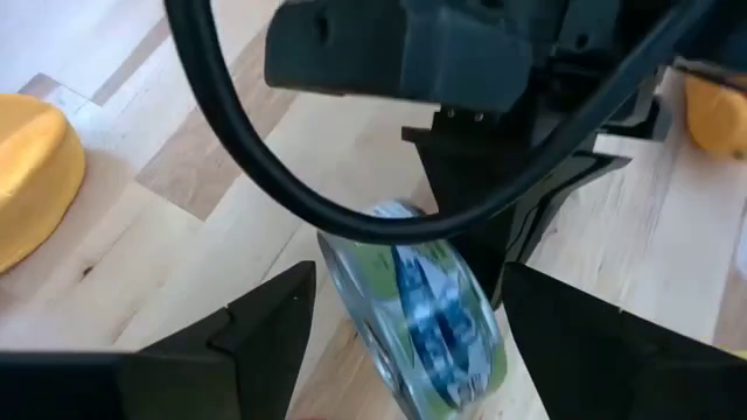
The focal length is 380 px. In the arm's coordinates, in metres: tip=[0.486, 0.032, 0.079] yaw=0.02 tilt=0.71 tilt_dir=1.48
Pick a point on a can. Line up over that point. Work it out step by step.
Can: at (416, 302)
Spot straight below the gripper: (406, 281)
Offset right in the image: about 0.003 m
Offset up in the image: about -0.006 m
Image right, in the arm's axes = (cos(yaw), sin(yaw)) = (cos(0.02), sin(0.02)) = (1.000, 0.020)
Image up, in the arm's axes = (-sin(yaw), cos(yaw)) = (-0.020, 1.000)
Move = offset right * image right + offset up * image up = 0.003 * (1.000, 0.020) + (-0.006) * (-0.020, 1.000) = (0.003, -0.006) m
Target = tip + move = (0.486, 0.032) + (0.003, -0.006) = (0.489, 0.026) m
Length of the move = sqrt(0.003^2 + (-0.006)^2) = 0.007 m
Already lined up (within 0.02 m)? 0.007 < 0.02, so yes
